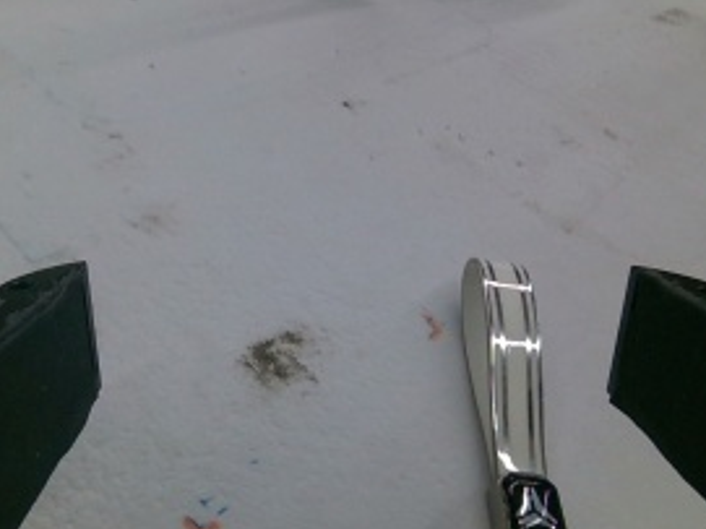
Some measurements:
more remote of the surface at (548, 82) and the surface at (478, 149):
the surface at (548, 82)
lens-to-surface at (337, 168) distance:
24.9 centimetres
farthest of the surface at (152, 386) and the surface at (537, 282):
the surface at (537, 282)
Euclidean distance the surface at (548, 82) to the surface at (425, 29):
8.5 centimetres
